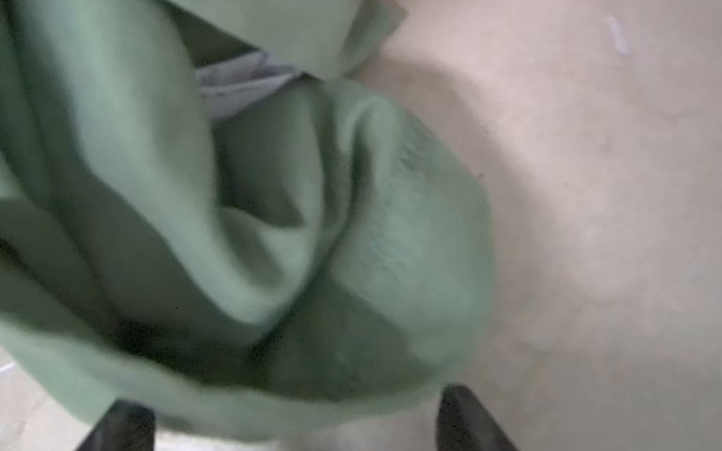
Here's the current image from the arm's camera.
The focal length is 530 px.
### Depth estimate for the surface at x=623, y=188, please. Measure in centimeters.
11.6 centimetres.

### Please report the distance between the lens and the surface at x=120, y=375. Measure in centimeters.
Its depth is about 8.5 centimetres.

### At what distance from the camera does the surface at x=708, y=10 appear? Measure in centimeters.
The camera is 11.6 centimetres from the surface at x=708, y=10.

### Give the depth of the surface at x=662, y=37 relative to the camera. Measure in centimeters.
It's 11.8 centimetres away.

